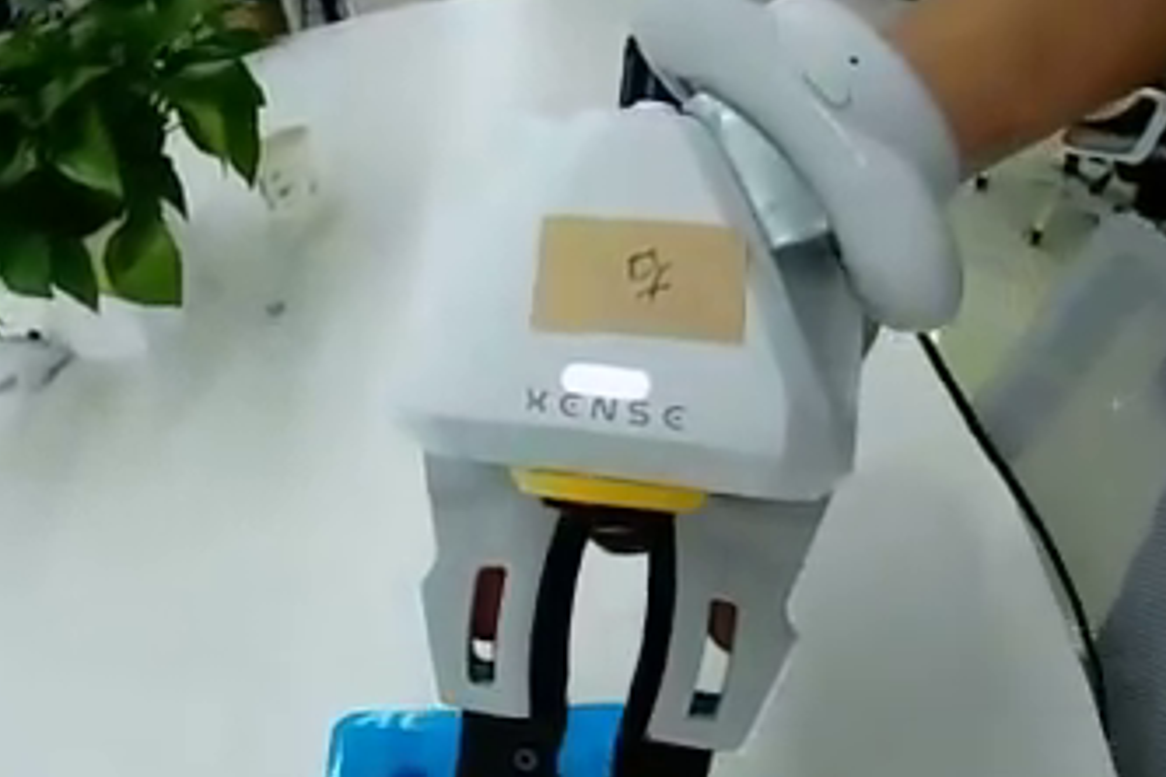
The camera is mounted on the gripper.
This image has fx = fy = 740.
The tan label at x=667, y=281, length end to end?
26 mm
